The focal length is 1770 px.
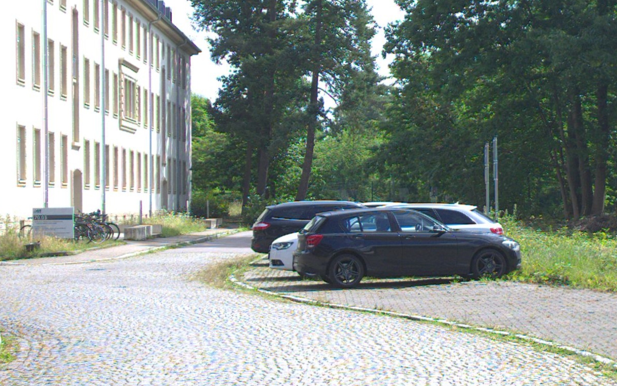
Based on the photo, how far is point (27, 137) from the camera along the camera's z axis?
60.6 metres

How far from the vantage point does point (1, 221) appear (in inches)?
2249

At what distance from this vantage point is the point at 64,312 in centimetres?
2538

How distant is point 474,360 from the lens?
17328 millimetres

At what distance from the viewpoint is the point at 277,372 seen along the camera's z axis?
15.9 metres

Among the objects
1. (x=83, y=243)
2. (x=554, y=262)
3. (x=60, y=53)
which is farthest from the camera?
(x=60, y=53)

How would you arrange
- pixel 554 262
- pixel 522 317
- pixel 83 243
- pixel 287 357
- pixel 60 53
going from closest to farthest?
1. pixel 287 357
2. pixel 522 317
3. pixel 554 262
4. pixel 83 243
5. pixel 60 53

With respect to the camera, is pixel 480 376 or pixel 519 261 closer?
pixel 480 376

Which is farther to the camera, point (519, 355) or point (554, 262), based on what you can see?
point (554, 262)

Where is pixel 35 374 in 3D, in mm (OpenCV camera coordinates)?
(-2548, 1684, 16559)

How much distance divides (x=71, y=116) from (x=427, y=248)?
1526 inches

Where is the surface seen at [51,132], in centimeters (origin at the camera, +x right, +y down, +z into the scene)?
(-939, -219, 6485)

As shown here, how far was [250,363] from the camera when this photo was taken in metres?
16.7

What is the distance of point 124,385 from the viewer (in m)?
15.0

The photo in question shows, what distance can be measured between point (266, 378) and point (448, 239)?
17.5m

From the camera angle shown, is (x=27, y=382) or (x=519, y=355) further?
(x=519, y=355)

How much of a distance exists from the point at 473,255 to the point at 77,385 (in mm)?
18276

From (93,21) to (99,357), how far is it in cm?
5822

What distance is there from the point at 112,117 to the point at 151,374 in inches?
2528

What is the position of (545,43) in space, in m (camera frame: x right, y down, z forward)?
(9.95, -6.24, 74.11)

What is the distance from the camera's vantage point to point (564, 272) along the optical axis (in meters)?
32.2

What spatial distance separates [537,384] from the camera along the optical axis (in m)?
15.2

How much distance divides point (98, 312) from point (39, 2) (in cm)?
3935
